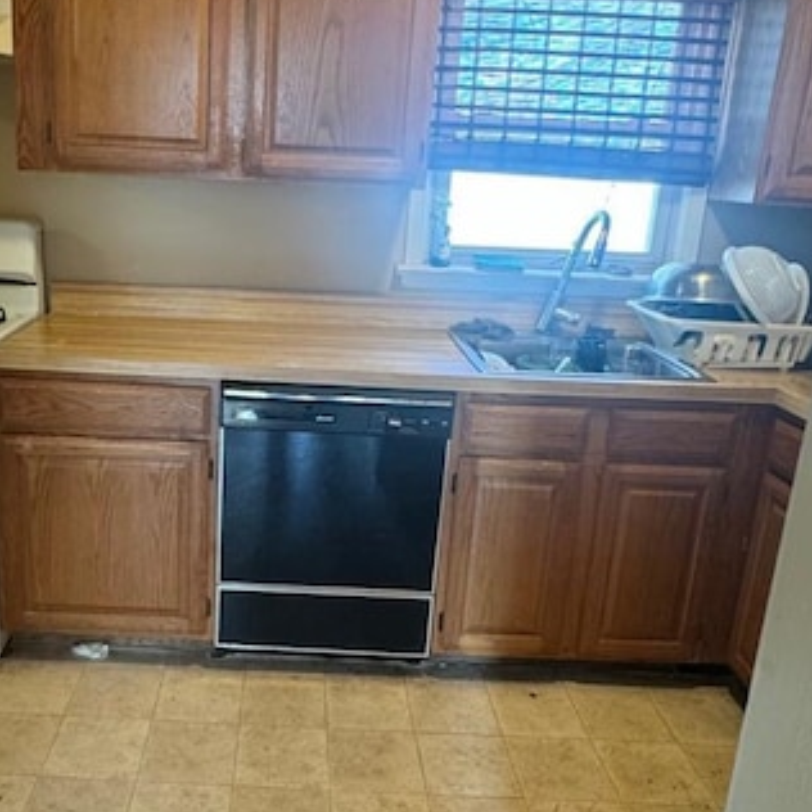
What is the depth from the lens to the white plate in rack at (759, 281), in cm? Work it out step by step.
Edges: (744, 247), (787, 326)
Physical size parallel to the image plane: about 26.9 cm
Size in pixels = sqrt((787 - 744)^2 + (326 - 247)^2) = 90 px
Focal length: about 870 px
Distance from the camera = focal length * physical size / size in pixels = 870 * 26.9 / 90 = 260.0 cm
